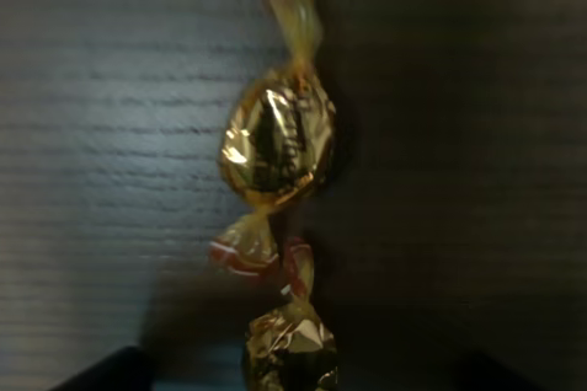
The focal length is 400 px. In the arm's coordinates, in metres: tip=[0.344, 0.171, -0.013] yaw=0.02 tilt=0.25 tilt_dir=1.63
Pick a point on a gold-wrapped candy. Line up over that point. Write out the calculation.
Gold-wrapped candy: at (273, 160)
Spot straight below the gripper: (312, 348)
Error right in the picture: about -0.007 m
Error up in the picture: about 0.047 m
Picture right, in the arm's axes = (cos(yaw), sin(yaw)) = (cos(0.02), sin(0.02)) = (1.000, 0.020)
Picture up, in the arm's axes = (-sin(yaw), cos(yaw)) = (-0.020, 1.000)
Move = error right * picture right + error up * picture up = -0.007 * (1.000, 0.020) + 0.047 * (-0.020, 1.000) = (-0.008, 0.047) m
Target = tip + move = (0.344, 0.171) + (-0.008, 0.047) = (0.336, 0.218) m
Distance to move = sqrt((-0.008)^2 + 0.047^2) = 0.048 m
Lined up already (within 0.02 m)? 0.048 >= 0.02, so no
